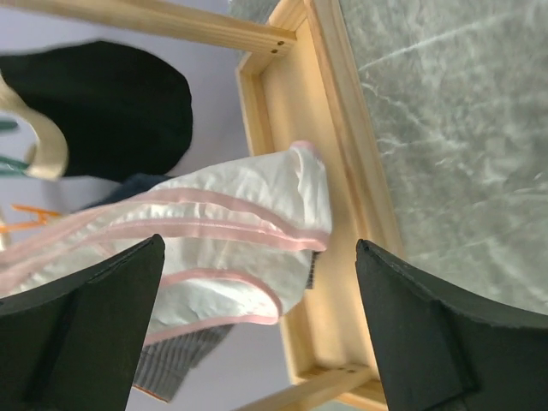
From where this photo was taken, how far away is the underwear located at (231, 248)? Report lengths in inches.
11.6 in

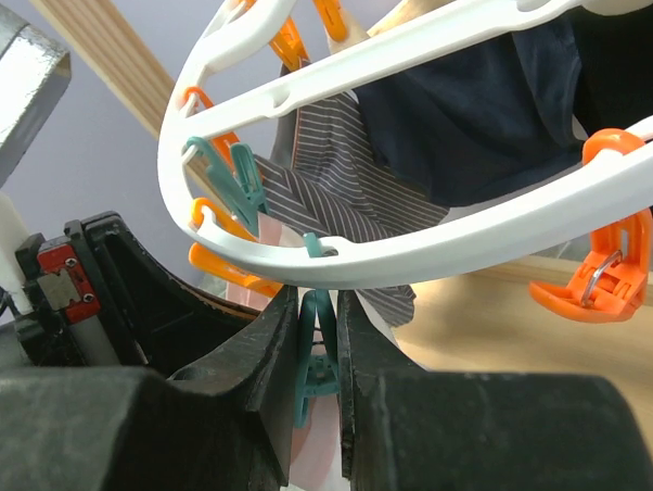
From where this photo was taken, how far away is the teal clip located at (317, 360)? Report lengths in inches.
5.4 in

